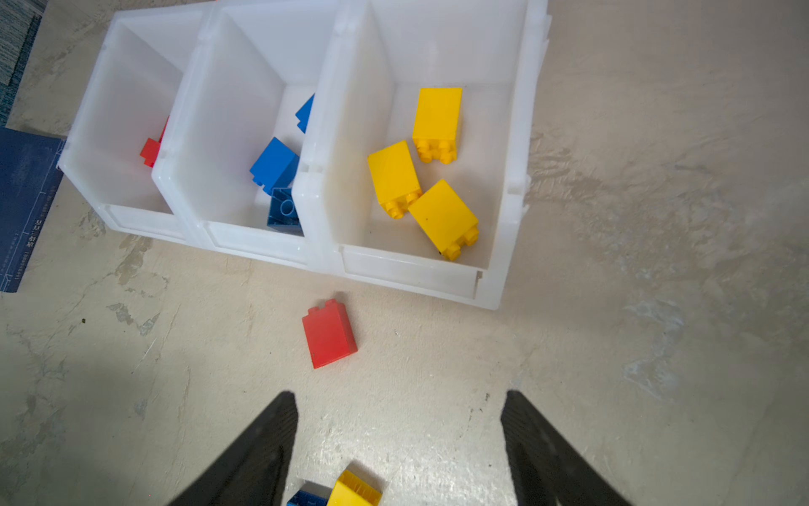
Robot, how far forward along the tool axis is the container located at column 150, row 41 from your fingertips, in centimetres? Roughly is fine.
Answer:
27 cm.
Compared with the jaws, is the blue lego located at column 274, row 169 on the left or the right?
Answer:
Left.
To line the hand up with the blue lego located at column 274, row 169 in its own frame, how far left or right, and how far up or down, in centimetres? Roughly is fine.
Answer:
11 cm left, 3 cm up.
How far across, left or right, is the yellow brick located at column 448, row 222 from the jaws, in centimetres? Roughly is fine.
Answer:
3 cm right.
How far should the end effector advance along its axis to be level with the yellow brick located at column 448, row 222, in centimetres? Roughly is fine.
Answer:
12 cm.
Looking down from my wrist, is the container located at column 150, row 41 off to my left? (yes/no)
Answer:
Yes.
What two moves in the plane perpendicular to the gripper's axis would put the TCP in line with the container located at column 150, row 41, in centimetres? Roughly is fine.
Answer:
23 cm left, 13 cm up.
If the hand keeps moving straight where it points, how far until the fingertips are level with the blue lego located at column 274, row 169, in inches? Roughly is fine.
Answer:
8 in.
